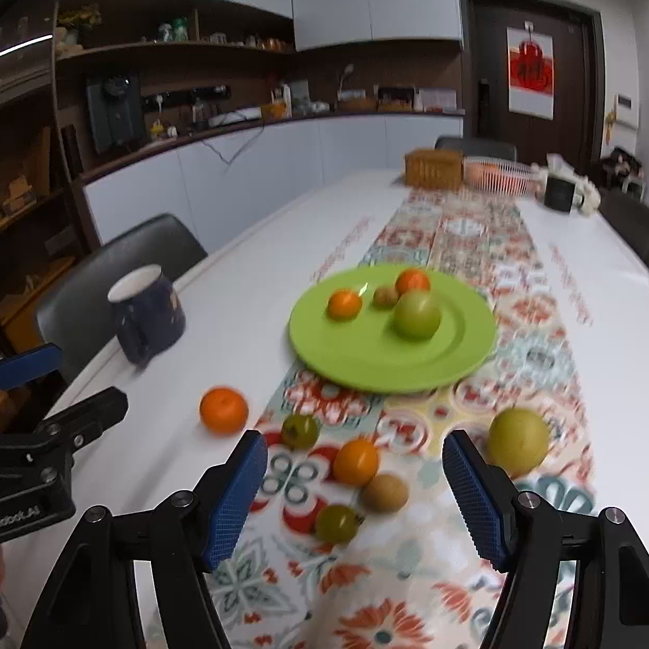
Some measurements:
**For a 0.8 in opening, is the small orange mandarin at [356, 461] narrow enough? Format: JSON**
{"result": false}

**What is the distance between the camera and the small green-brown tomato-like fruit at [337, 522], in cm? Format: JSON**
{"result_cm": 17.6}

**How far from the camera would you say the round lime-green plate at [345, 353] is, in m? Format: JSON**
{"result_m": 0.313}

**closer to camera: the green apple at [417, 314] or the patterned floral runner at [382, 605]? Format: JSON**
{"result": "patterned floral runner"}

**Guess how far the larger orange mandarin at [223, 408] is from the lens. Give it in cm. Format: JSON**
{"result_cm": 23.9}

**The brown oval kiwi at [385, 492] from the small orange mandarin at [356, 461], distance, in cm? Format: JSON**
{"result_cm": 2.9}

